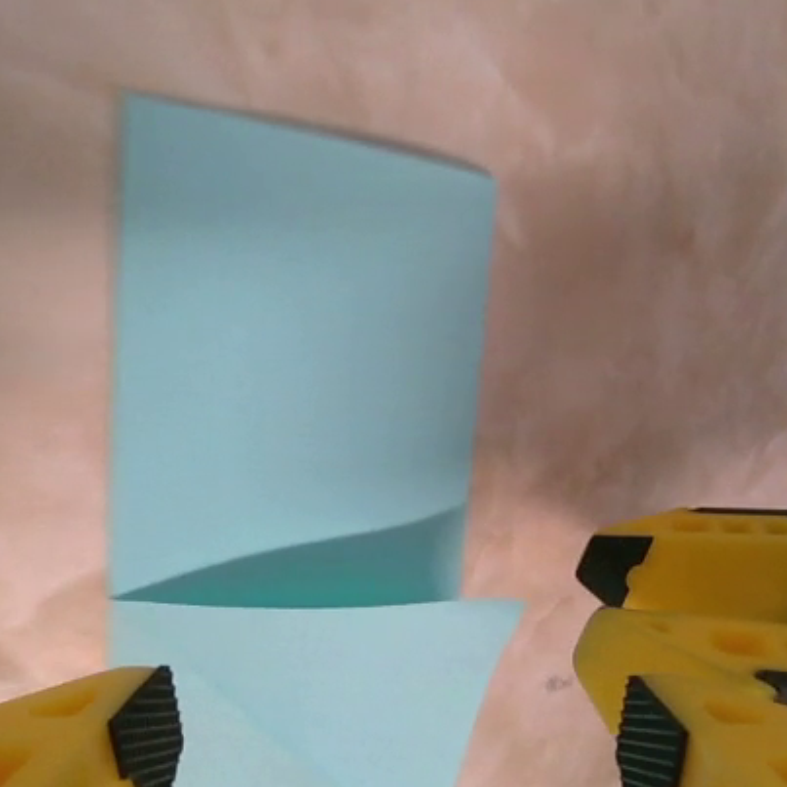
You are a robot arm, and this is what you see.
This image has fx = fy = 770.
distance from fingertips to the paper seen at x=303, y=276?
10.2 centimeters

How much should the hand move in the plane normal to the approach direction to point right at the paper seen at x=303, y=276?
2.1 centimeters left and 2.8 centimeters up

